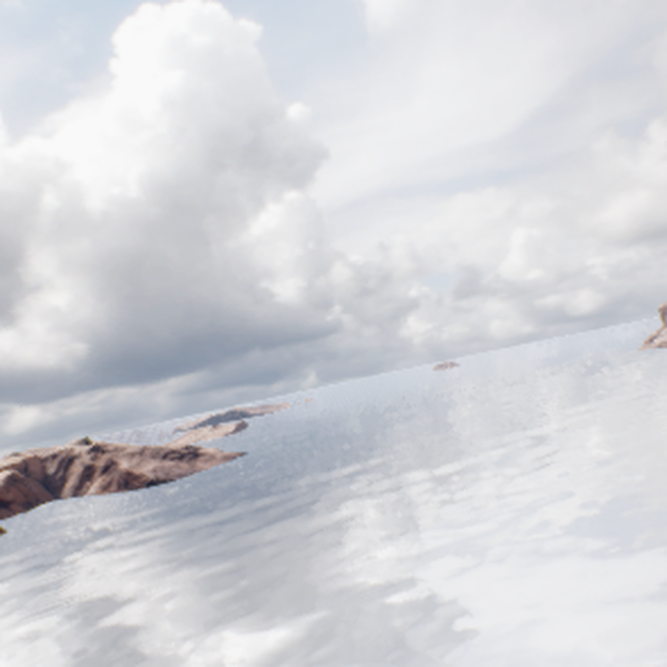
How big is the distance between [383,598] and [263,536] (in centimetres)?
2678

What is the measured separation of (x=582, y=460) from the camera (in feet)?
235

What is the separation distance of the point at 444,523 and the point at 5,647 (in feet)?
112

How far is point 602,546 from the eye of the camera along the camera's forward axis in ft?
146

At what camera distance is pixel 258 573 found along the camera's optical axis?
56212mm

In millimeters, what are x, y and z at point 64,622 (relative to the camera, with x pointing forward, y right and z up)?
(54366, -20329, -22296)

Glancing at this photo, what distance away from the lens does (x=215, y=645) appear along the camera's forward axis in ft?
138

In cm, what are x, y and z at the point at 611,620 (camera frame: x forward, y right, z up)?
(3365, 1335, -1397)

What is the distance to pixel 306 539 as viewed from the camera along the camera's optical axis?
64053 millimetres

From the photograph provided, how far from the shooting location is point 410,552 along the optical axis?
173ft

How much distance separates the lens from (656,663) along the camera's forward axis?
28752mm

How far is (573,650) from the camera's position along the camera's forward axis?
103 ft

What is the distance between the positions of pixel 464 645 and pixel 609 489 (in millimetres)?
28589

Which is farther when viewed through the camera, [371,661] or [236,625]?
[236,625]

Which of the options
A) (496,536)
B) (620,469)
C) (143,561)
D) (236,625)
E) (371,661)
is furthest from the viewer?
(143,561)

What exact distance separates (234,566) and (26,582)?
2597 centimetres

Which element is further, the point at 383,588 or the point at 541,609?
the point at 383,588

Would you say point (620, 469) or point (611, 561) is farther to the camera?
point (620, 469)

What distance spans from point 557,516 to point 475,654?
22.7m

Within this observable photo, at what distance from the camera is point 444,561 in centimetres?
4858

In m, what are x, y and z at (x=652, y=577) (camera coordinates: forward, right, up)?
(37.83, 17.17, -13.38)

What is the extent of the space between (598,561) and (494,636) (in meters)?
10.6

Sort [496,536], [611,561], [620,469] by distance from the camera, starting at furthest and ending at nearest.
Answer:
[620,469]
[496,536]
[611,561]
